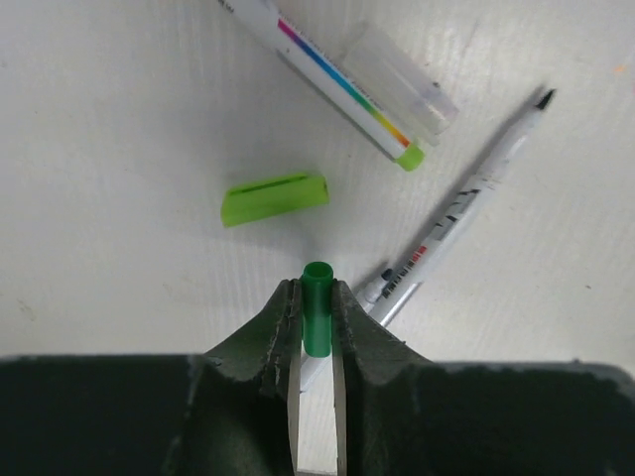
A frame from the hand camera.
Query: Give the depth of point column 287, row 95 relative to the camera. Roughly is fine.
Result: The camera is 0.13 metres from point column 287, row 95.
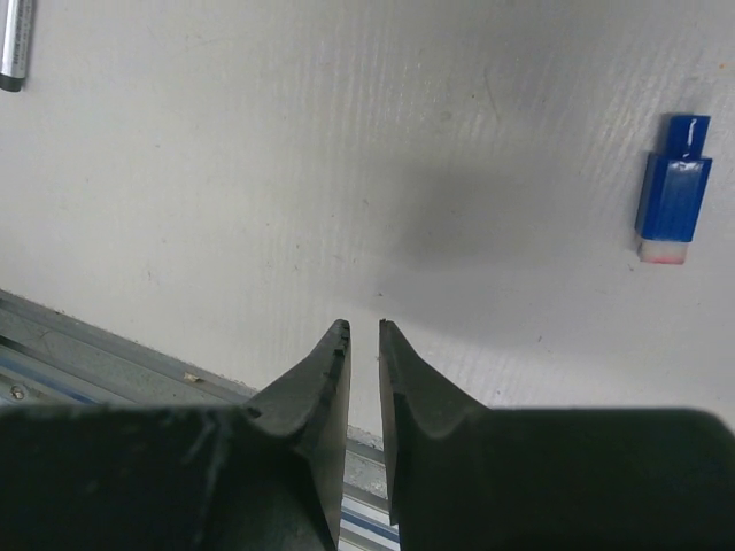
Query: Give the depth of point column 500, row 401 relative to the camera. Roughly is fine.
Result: The camera is 0.17 metres from point column 500, row 401.
